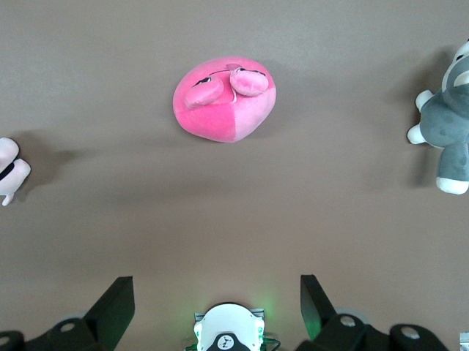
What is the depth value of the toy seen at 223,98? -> ~43.8 centimeters
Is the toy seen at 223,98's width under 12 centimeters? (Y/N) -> N
